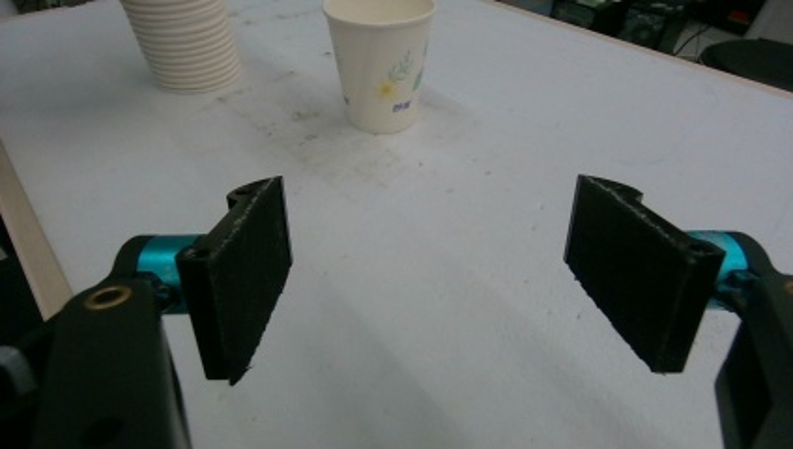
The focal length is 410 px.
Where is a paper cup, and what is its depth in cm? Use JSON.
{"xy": [378, 27], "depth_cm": 23.6}
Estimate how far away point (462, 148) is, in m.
0.285
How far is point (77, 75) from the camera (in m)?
0.353
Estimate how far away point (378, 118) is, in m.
0.286
